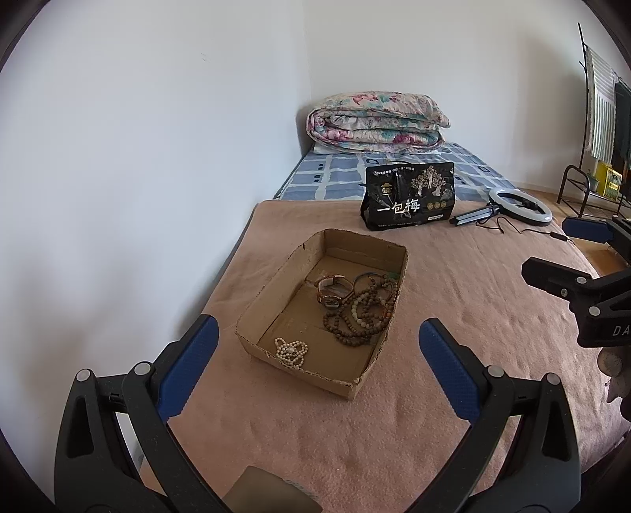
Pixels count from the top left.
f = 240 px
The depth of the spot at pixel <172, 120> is 312 mm.
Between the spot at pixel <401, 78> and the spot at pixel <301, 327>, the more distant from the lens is the spot at pixel <401, 78>.
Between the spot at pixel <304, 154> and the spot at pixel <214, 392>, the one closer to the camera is the spot at pixel <214, 392>.
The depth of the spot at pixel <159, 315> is 307 mm.
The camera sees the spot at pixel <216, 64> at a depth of 391 mm.
